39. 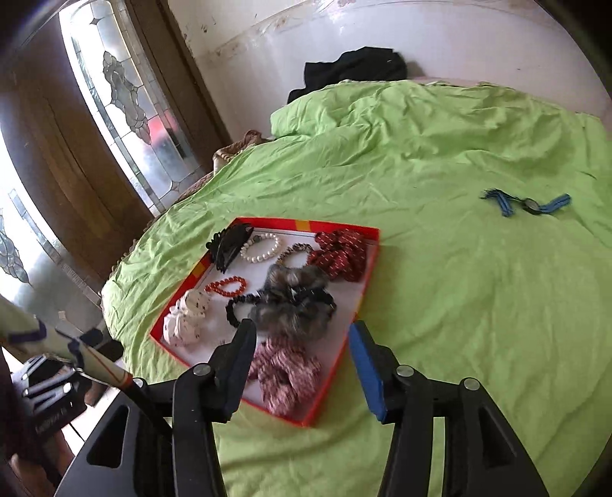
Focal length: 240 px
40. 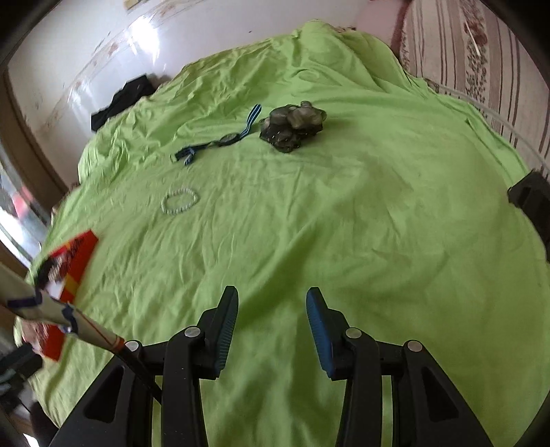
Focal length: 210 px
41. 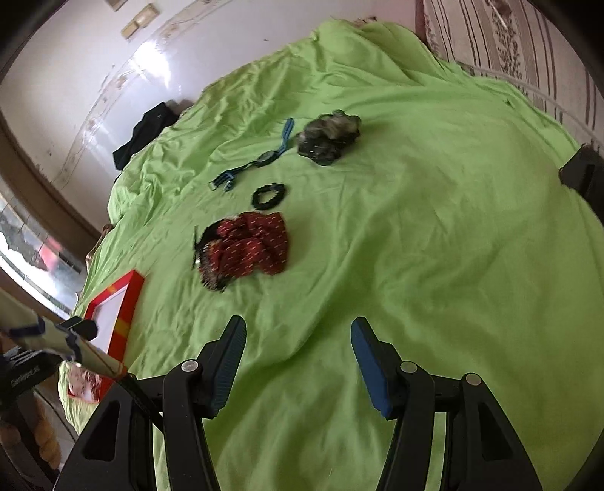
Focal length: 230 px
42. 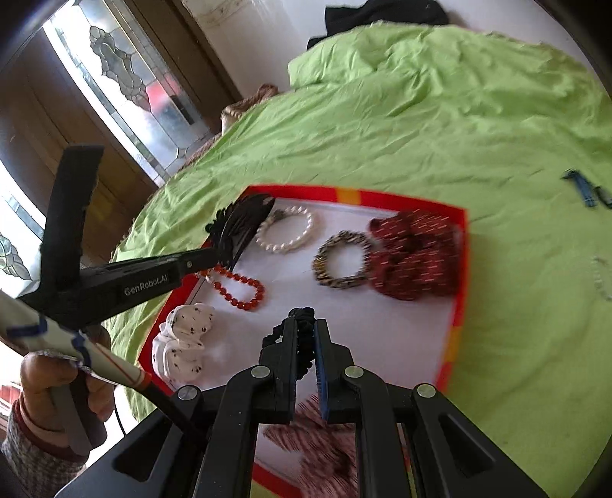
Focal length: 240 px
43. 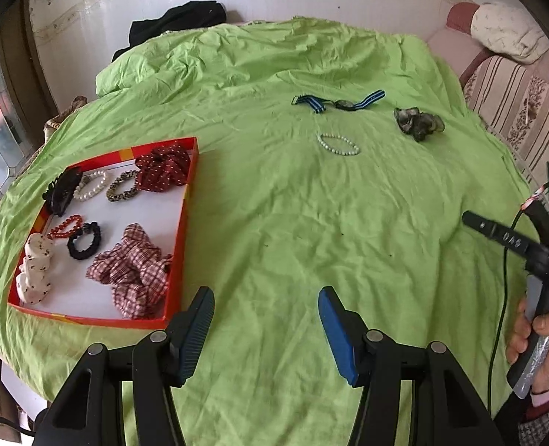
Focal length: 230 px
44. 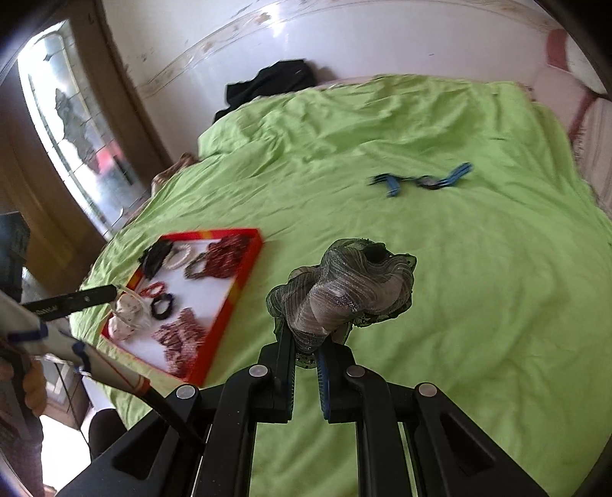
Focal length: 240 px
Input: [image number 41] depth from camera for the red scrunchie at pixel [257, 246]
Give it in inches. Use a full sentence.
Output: The distance between the lens and the red scrunchie at pixel [257, 246] is 8.5 inches.
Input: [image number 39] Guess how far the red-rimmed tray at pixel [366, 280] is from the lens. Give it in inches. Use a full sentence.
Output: The depth of the red-rimmed tray at pixel [366, 280] is 10.1 inches.
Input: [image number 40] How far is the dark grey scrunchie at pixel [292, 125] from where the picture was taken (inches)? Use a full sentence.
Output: The estimated depth of the dark grey scrunchie at pixel [292, 125] from the camera is 9.1 inches.
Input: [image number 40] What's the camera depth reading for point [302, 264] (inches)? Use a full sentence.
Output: The camera sees point [302, 264] at a depth of 6.2 inches.
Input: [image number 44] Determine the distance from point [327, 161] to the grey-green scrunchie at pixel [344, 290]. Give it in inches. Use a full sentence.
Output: The segment joining point [327, 161] and the grey-green scrunchie at pixel [344, 290] has a length of 18.9 inches.
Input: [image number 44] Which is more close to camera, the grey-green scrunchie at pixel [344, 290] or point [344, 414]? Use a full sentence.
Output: From the camera's viewpoint, the closer of the grey-green scrunchie at pixel [344, 290] and point [344, 414] is point [344, 414].
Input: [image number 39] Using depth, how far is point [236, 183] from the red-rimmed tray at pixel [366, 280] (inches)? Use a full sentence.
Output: The estimated distance from the red-rimmed tray at pixel [366, 280] to point [236, 183] is 18.9 inches.
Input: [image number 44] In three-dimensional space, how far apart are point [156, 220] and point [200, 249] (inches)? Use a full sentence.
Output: A string stretched from point [156, 220] to point [200, 249] would measure 12.0 inches.
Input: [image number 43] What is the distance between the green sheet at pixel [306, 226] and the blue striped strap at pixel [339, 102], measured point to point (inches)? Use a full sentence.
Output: The distance of the green sheet at pixel [306, 226] from the blue striped strap at pixel [339, 102] is about 13.9 inches.
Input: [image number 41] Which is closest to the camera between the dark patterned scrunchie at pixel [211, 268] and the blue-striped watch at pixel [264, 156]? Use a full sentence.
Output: Weighing the dark patterned scrunchie at pixel [211, 268] against the blue-striped watch at pixel [264, 156] for camera distance, the nearer is the dark patterned scrunchie.
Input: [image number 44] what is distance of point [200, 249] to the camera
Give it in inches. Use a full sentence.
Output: Point [200, 249] appears at a camera distance of 16.6 inches.
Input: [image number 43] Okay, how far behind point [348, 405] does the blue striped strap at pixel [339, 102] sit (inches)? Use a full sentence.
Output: The offset in depth of the blue striped strap at pixel [339, 102] relative to point [348, 405] is 12.3 inches.
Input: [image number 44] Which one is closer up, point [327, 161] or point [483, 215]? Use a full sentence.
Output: Looking at point [327, 161] and point [483, 215], the camera sits closer to point [483, 215].
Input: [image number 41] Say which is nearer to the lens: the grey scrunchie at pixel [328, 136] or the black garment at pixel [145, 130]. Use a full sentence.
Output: For the grey scrunchie at pixel [328, 136] versus the black garment at pixel [145, 130], closer to the camera is the grey scrunchie.
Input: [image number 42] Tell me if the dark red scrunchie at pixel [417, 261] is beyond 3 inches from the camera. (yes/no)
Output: yes
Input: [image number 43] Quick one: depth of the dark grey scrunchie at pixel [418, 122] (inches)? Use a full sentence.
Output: Measured from the camera, the dark grey scrunchie at pixel [418, 122] is 12.7 inches away.
